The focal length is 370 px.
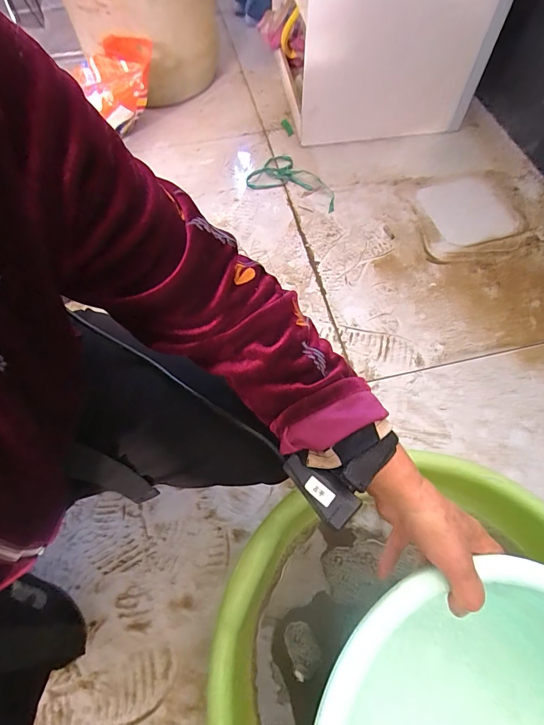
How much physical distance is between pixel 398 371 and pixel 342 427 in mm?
458

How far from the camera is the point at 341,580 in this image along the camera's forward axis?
450 mm

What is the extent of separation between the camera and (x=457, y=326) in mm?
736

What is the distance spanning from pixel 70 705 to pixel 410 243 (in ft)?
3.267

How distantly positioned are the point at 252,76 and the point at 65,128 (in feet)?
4.717

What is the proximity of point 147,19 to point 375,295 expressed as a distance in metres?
0.905

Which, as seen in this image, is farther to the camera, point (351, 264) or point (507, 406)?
point (351, 264)

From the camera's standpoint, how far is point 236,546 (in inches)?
22.20

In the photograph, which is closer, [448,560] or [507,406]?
[448,560]

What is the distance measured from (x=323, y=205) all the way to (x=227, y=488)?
2.292ft

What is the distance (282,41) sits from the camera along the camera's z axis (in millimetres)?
1144

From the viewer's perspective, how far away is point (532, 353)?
2.355ft

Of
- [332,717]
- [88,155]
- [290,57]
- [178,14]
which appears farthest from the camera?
[290,57]

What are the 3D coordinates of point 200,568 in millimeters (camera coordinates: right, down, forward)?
(-107, 308, 549)

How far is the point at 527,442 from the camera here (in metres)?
0.630

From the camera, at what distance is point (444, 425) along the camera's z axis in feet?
2.127

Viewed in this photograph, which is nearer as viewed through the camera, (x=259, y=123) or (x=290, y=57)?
(x=259, y=123)

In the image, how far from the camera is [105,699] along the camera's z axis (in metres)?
0.480

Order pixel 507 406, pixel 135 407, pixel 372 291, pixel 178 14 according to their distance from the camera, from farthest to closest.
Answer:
pixel 178 14
pixel 372 291
pixel 507 406
pixel 135 407

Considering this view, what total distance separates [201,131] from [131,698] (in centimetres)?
137.0

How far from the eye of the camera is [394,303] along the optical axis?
0.774m

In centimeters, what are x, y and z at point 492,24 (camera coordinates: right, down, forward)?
(43.5, -66.7, 72.7)

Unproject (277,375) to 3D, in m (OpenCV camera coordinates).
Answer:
(0.004, 0.010, 0.286)
